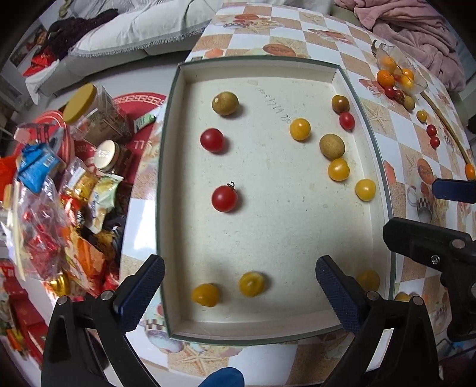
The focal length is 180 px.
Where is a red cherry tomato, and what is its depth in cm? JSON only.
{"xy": [225, 196], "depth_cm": 14.8}
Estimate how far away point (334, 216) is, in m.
0.161
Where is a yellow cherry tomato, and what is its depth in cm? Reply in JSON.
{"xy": [338, 170], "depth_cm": 15.3}
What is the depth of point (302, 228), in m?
0.159
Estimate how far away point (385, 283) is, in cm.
12.6
